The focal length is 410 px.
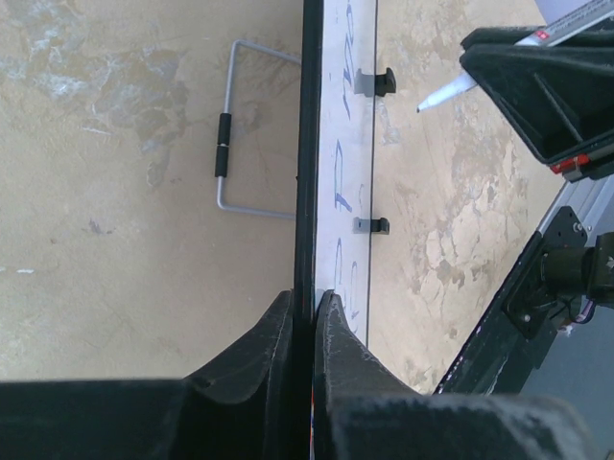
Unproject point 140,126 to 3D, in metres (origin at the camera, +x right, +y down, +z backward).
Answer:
(-0.132, -0.082, -0.336)

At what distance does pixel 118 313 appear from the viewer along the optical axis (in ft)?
1.061

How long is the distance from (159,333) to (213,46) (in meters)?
0.248

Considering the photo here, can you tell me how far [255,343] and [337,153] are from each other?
7.6 centimetres

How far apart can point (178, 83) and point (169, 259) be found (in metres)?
0.146

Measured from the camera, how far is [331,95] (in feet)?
0.441

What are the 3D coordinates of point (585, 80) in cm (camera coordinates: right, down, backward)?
(13.9, -7.4, -19.7)

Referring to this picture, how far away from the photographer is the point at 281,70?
392 millimetres

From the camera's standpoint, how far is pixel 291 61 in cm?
39.7

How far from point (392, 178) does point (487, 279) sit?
18.9cm

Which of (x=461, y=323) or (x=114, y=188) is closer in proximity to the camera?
(x=114, y=188)

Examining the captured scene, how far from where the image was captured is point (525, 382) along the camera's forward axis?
52.0cm

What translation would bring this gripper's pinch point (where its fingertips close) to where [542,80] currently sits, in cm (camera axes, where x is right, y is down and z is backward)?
(12.0, -10.2, -5.6)

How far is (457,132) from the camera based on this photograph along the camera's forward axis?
0.492 m

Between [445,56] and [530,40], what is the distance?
316 mm

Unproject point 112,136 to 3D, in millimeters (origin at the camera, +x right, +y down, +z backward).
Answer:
(-150, -72, -327)

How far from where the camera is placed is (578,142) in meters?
0.217

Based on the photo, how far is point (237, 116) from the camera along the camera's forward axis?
37.1 cm

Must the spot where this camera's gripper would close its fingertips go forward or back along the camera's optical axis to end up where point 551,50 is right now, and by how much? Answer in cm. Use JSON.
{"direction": "forward", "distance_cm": 4.8}

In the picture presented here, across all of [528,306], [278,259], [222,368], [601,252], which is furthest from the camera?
[528,306]

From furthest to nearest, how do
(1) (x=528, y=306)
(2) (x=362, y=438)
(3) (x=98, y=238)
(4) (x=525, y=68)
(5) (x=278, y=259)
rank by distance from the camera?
(1) (x=528, y=306) > (5) (x=278, y=259) > (3) (x=98, y=238) > (4) (x=525, y=68) > (2) (x=362, y=438)

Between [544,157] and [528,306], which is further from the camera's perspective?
[528,306]

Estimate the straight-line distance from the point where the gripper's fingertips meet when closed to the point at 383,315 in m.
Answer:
0.303

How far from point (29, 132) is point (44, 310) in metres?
0.128

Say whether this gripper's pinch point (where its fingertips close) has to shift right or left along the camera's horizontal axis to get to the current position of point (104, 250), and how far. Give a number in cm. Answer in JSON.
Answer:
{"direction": "left", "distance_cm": 15.4}

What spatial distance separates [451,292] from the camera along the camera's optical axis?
0.478 metres

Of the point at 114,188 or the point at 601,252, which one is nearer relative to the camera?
the point at 114,188
